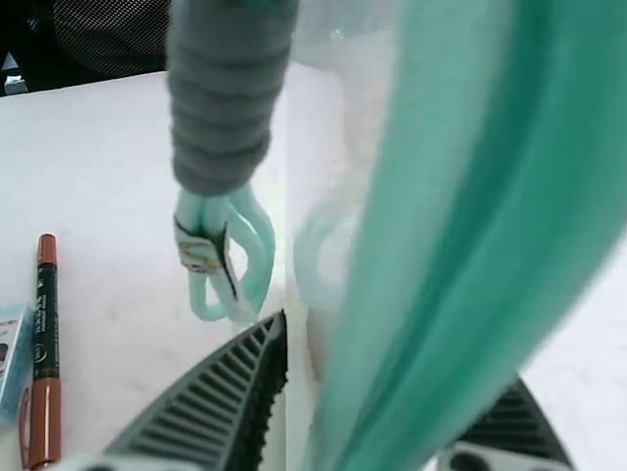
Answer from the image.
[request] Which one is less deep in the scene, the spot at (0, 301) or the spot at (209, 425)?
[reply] spot at (209, 425)
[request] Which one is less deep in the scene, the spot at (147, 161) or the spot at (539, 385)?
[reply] spot at (539, 385)
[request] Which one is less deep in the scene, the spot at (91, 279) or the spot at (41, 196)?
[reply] spot at (91, 279)
